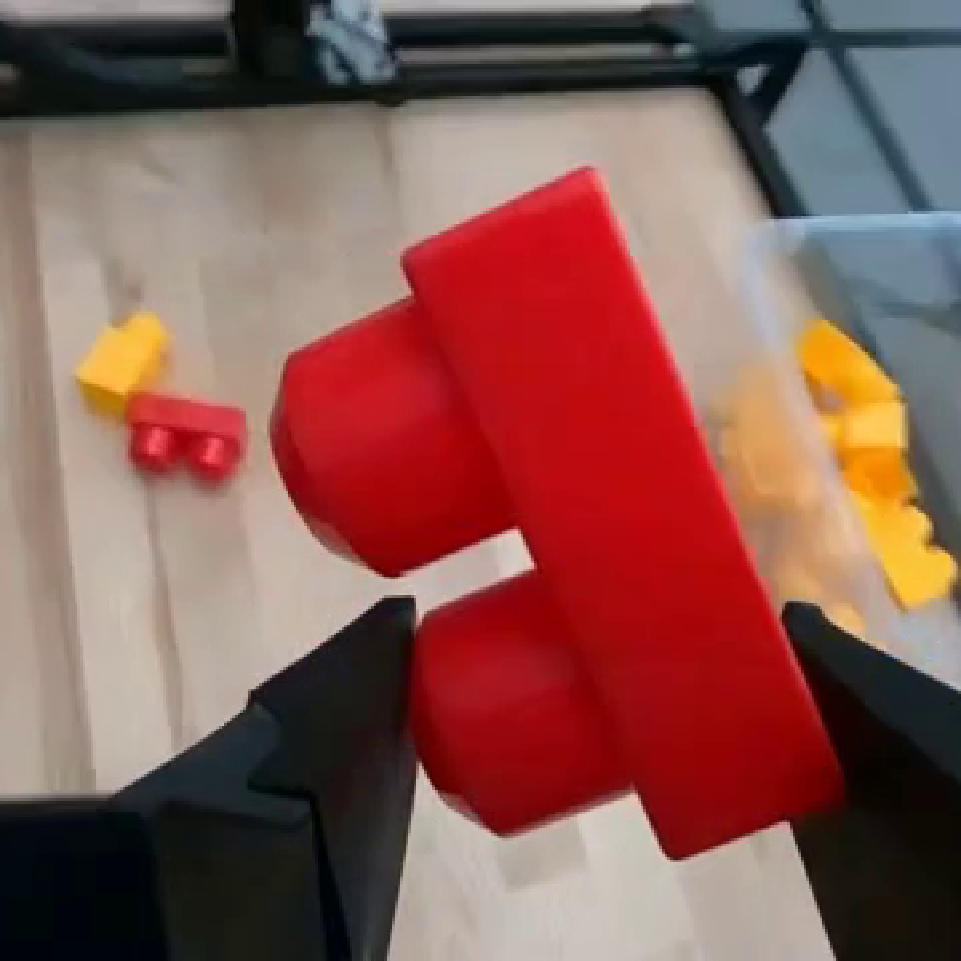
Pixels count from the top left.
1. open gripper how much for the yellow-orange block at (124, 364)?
about 3.9cm
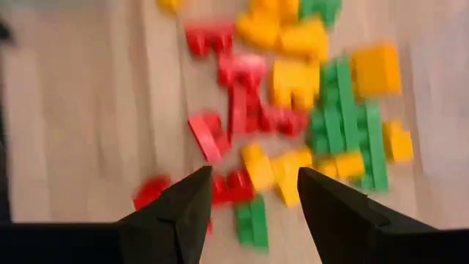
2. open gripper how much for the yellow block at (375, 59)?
about 6.6cm
